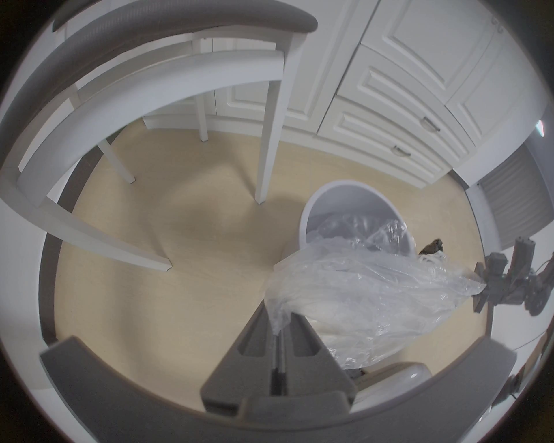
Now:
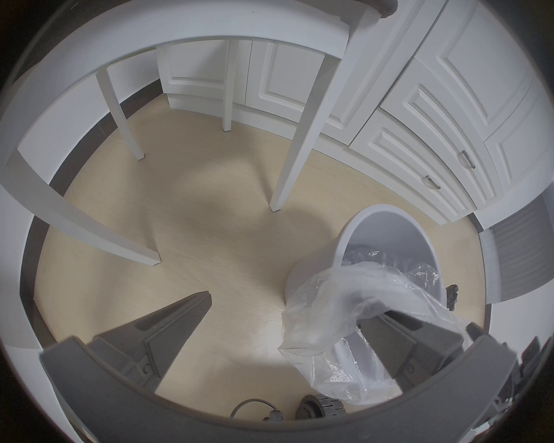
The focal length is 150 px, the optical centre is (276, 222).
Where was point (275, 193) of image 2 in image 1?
[258, 188]
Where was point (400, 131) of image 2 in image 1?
[360, 111]
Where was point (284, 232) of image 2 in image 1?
[272, 219]
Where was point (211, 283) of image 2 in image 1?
[219, 274]
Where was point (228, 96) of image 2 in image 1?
[200, 111]
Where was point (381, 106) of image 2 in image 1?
[338, 94]
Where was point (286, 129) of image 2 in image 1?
[257, 129]
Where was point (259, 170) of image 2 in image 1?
[240, 171]
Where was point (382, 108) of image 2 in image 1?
[339, 95]
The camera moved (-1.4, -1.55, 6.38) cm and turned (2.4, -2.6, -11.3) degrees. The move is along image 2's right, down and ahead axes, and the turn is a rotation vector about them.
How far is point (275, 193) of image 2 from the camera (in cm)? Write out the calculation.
In image 1: (258, 188)
Lens distortion: small
With the camera's turn undone = (258, 188) rotated by (-2.4, 2.6, 11.3) degrees = (271, 192)
Shift in x = 271 − 275 = -4 px, too small to triangulate
Estimated depth ≈ 34.1 cm
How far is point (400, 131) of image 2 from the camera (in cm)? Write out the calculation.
In image 1: (360, 111)
Lens distortion: too large to triangulate
Estimated depth ≈ 34.5 cm
